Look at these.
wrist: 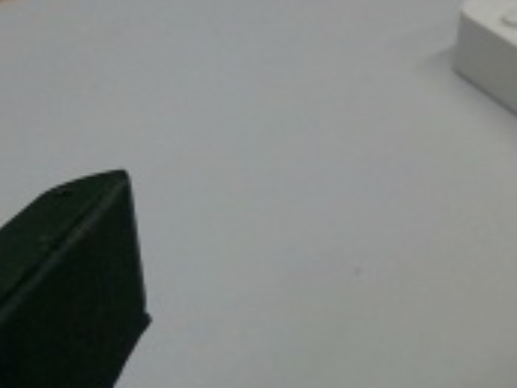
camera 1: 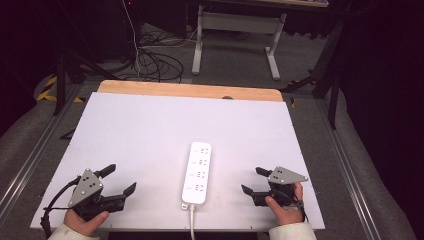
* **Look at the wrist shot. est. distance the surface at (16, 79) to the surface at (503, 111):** 25 centimeters
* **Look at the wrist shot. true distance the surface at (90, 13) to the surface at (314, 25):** 14 centimeters
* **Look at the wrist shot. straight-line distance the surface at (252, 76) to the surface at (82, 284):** 27 centimeters
